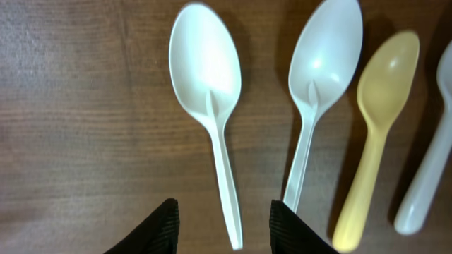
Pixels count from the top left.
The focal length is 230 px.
Suppose you trimmed away the right half of the picture. Would most of the yellow spoon seen at (388, 73) remain?
Answer: No
Which one, the yellow spoon seen at (388, 73) or the larger spoon seen at (205, 65), is not the leftmost of the two?
Answer: The yellow spoon
